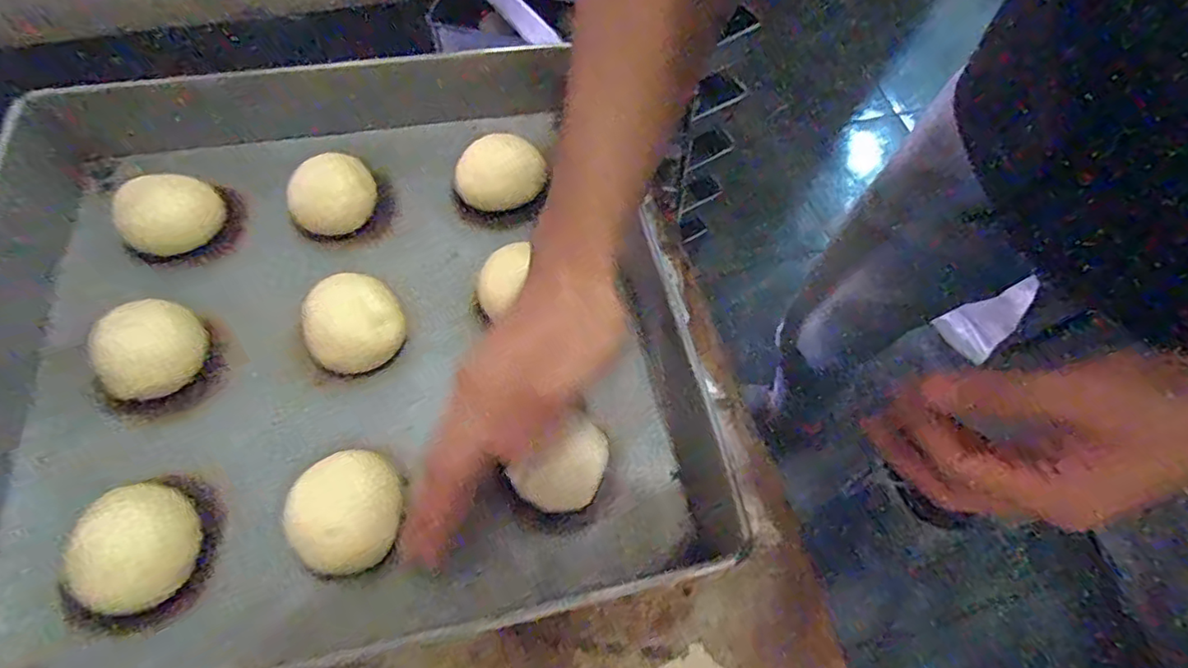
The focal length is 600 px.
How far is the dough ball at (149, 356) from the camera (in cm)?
38.6
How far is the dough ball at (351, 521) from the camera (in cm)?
33.6
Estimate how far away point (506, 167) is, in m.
0.46
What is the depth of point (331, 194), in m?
0.44
